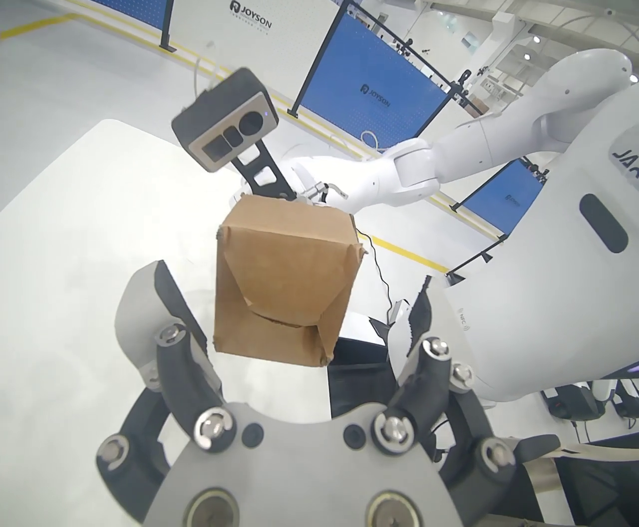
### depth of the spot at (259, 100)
roughly 0.15 m

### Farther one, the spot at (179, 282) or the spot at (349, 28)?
the spot at (349, 28)

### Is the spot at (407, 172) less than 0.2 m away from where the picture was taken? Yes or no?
no

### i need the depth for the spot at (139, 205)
roughly 0.47 m

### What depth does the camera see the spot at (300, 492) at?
roughly 0.05 m

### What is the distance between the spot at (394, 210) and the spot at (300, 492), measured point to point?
roughly 2.89 m

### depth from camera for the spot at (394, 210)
roughly 2.67 m

